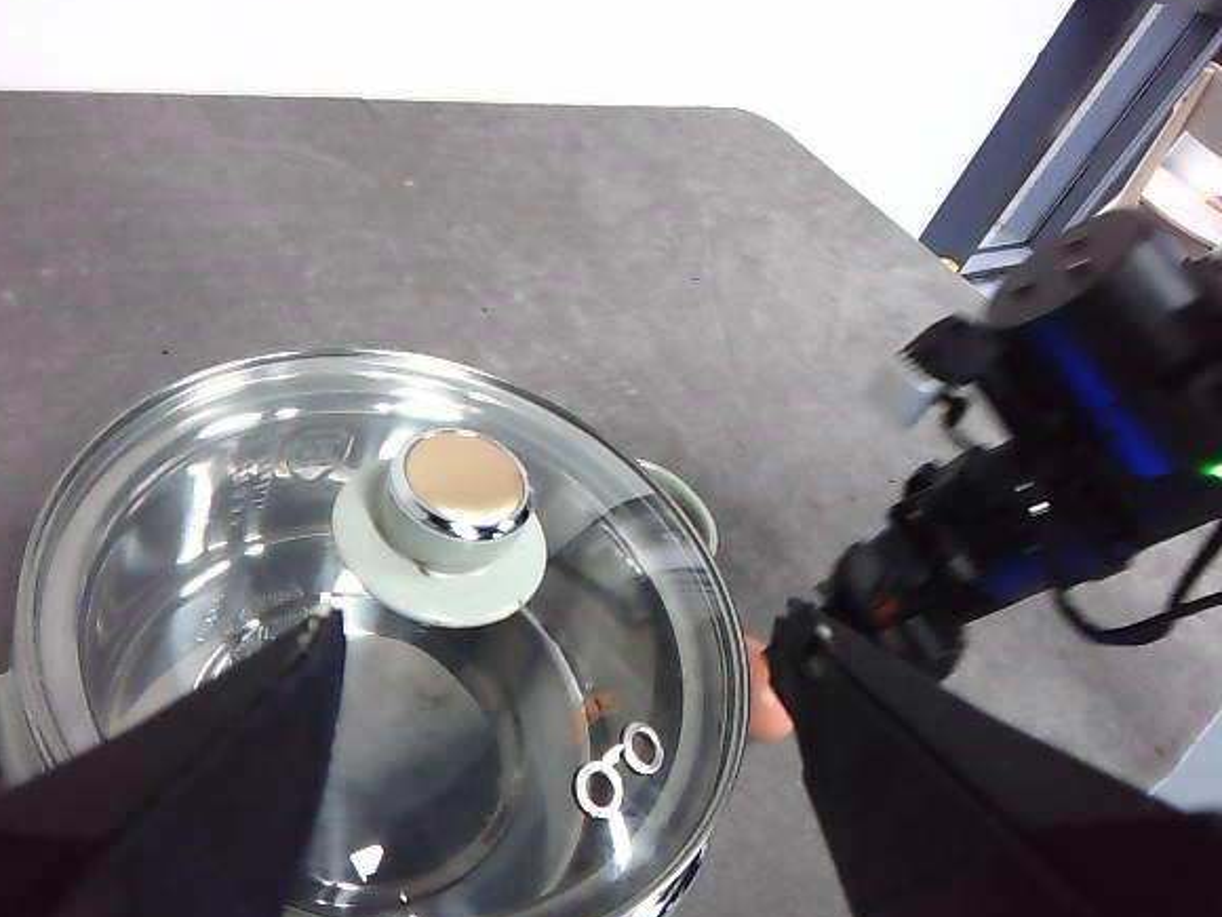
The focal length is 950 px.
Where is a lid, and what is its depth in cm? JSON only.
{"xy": [544, 698], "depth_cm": 40.4}
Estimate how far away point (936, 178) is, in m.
1.528
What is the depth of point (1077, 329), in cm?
32.6
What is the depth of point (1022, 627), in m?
0.637
